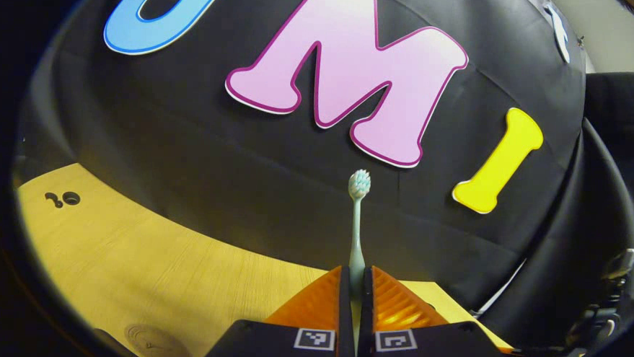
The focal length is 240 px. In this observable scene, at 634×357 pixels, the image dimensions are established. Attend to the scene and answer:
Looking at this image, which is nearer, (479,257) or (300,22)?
(300,22)

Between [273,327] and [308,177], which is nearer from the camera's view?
[273,327]

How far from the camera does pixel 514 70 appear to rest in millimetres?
339

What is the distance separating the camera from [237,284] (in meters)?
0.375

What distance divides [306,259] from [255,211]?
7.07 inches

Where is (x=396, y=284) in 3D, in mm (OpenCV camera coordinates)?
(41, 67, 109)

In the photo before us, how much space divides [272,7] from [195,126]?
0.822 ft

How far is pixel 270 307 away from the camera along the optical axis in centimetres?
35.1

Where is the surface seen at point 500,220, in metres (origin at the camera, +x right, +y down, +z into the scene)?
(0.490, 0.140, 0.475)

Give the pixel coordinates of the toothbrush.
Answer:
(357,220)

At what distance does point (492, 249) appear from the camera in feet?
1.686

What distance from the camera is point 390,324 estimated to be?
74mm

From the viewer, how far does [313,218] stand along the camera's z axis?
0.439 meters

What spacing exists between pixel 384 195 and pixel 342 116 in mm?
190

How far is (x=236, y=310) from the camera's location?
31.2 centimetres

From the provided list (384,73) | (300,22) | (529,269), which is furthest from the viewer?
(529,269)

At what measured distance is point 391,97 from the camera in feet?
1.166

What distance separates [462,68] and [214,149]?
1.629 ft
